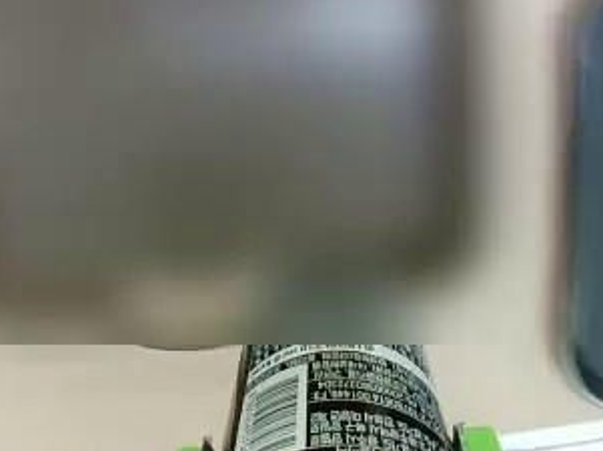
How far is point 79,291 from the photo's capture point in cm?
37.7

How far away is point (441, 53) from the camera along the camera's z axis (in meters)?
0.343

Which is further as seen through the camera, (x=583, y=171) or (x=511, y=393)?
(x=511, y=393)

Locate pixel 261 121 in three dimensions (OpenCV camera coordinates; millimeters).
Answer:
(-19, -51, 352)

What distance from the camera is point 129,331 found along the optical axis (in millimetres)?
384

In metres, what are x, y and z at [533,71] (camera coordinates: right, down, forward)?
(0.116, -0.078, 0.347)

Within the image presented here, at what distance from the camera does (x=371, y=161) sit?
1.178 ft

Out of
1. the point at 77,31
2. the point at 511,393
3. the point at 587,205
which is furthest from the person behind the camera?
the point at 511,393

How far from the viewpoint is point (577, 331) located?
1.275 feet

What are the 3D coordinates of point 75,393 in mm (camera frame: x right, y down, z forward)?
(-131, 97, 401)

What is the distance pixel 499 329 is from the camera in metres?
0.389

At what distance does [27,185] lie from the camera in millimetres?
360

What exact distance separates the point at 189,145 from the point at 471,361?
7.65 inches

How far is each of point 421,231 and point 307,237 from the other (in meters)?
0.059

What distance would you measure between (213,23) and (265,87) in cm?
4.0

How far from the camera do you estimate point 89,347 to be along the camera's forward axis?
0.390 meters

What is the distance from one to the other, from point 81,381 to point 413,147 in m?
0.226

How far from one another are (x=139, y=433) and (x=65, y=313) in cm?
8.7

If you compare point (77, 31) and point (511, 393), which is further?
point (511, 393)

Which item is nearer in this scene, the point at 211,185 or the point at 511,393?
the point at 211,185

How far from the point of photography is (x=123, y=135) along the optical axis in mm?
353

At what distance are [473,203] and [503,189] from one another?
0.057 feet

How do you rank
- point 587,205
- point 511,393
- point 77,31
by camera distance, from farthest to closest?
point 511,393, point 587,205, point 77,31
